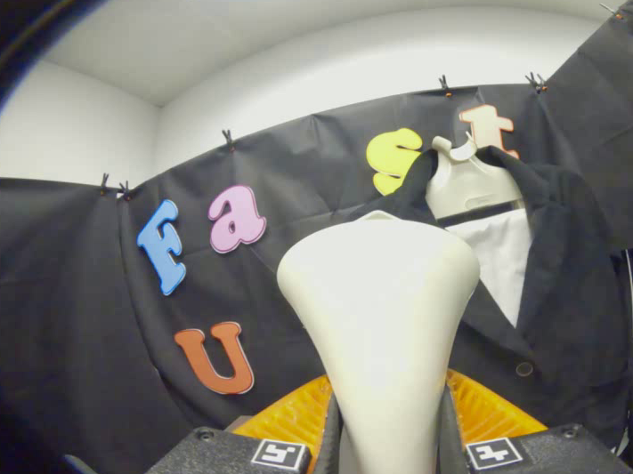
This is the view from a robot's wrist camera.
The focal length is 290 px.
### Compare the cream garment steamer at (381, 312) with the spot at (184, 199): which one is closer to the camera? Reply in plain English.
Of the cream garment steamer at (381, 312) and the spot at (184, 199), the one in front from the camera's view is the cream garment steamer at (381, 312).

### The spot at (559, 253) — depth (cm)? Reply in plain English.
The distance between the lens and the spot at (559, 253) is 23.7 centimeters.

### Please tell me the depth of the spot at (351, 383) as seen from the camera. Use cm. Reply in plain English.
The depth of the spot at (351, 383) is 9.8 centimeters.

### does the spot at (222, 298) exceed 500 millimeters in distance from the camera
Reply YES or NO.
YES

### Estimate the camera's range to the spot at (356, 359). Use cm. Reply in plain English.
Seen from the camera, the spot at (356, 359) lies at a depth of 10.0 centimeters.

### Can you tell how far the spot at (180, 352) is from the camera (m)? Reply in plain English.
Seen from the camera, the spot at (180, 352) lies at a depth of 0.902 meters.

